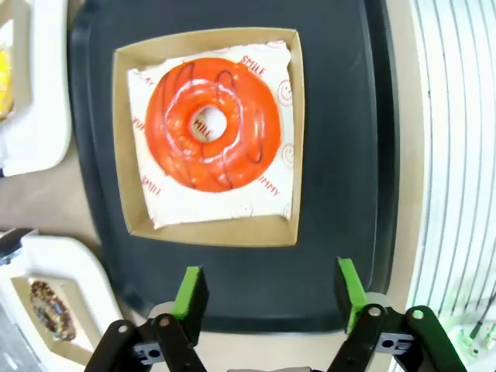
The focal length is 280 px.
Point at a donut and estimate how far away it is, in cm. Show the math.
Position in the image: (222, 164)
Edge pixels: (212, 58), (212, 191)
Span in pixels = 191 − 58 = 133 px
Actual span ≈ 8.8 cm
Depth = focal length × actual span / span in pixels = 280 × 8.8 / 133 = 18.5 cm
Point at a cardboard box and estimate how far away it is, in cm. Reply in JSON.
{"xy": [267, 230], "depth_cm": 21.2}
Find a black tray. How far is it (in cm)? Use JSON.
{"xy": [266, 290], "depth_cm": 24.2}
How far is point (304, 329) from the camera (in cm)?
24.0
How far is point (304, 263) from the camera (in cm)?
22.9
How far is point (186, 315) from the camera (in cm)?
10.3
